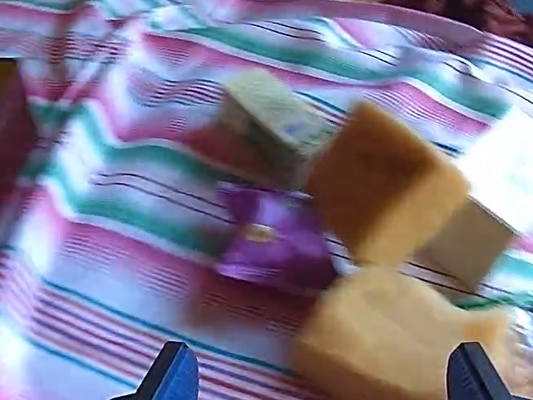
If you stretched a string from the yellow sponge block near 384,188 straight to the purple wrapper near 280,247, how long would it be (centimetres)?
It comes to 5.2 cm.
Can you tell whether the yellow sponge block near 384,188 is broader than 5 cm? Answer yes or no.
Yes
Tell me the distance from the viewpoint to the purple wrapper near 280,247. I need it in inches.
Roughly 8.5 in from the viewpoint.
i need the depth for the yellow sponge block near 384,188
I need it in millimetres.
The depth is 217 mm.
